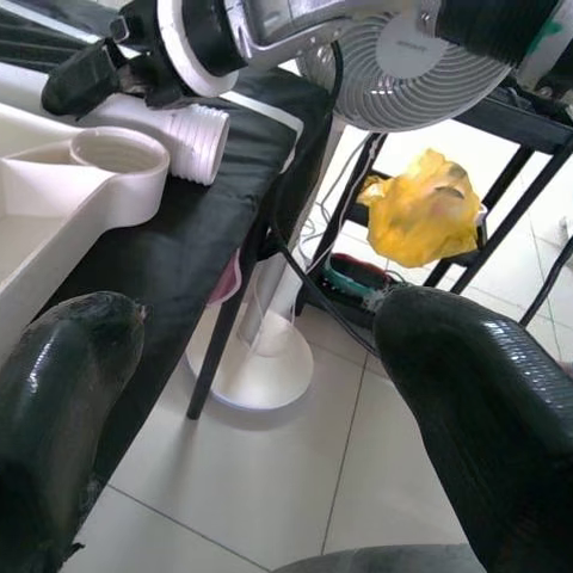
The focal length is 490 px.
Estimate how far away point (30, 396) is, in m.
0.064
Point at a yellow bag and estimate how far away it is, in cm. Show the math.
Pixel: (421, 204)
Edges: (407, 167), (436, 259)
Span in the image = sqrt((436 - 407)^2 + (259 - 167)^2) = 96 px
Physical span ≈ 21.1 cm
Distance from the camera = focal length * physical span / span in the image = 490 * 21.1 / 96 = 107.7 cm
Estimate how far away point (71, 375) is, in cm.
7.0
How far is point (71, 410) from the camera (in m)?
0.068
